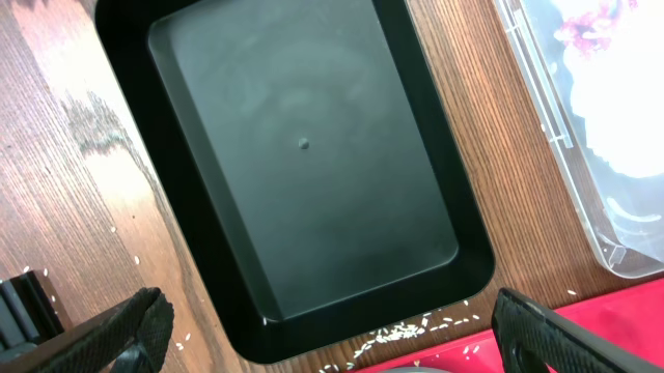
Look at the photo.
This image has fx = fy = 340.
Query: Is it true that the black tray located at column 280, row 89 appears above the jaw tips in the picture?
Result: Yes
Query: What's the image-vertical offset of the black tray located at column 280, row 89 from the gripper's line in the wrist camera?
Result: Up: 27 millimeters
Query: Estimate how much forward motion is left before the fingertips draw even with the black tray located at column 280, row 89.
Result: 188 millimeters
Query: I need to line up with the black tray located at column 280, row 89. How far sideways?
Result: Left: 39 millimeters
